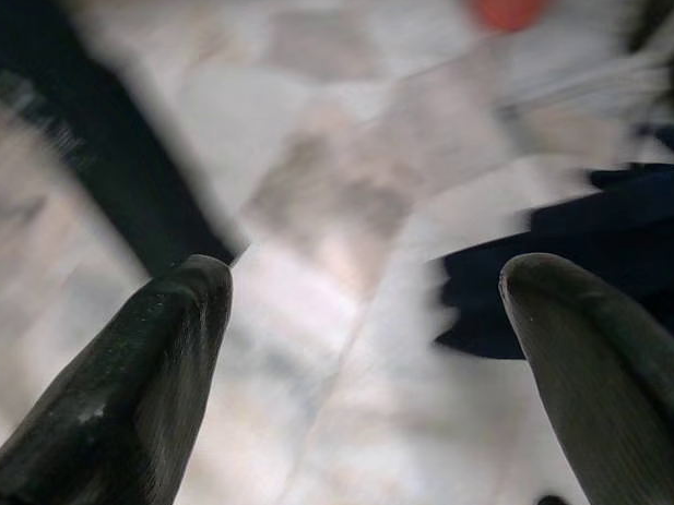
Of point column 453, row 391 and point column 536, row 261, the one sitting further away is point column 453, row 391.
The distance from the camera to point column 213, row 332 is 8.4 cm.
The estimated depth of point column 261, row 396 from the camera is 78.6 cm.
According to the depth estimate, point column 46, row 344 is 83.3 cm from the camera.
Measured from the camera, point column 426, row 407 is 78.9 cm away.
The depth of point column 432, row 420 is 78.2 cm.
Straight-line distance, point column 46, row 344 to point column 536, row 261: 95.4 cm.
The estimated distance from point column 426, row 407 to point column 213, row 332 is 77.3 cm.
